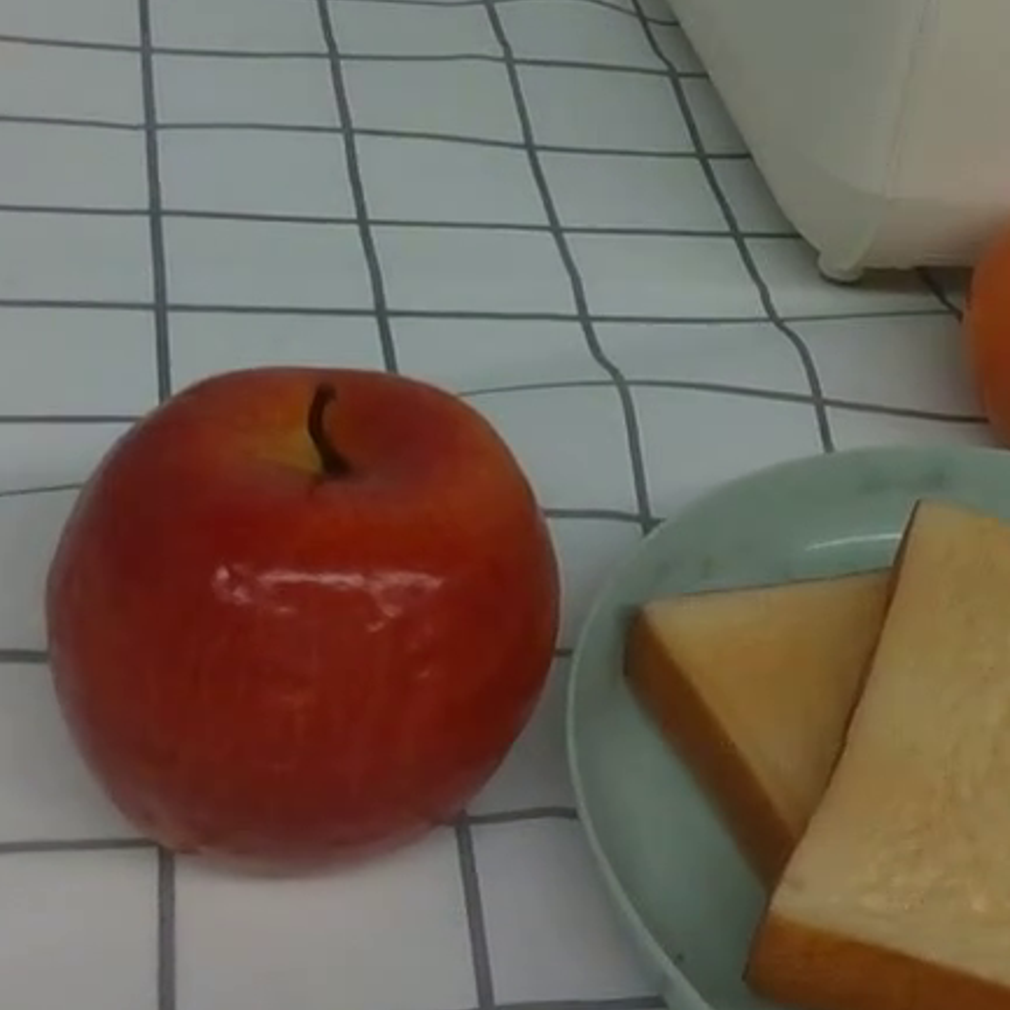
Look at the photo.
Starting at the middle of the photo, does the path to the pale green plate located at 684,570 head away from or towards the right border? towards
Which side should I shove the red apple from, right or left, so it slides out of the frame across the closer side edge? right
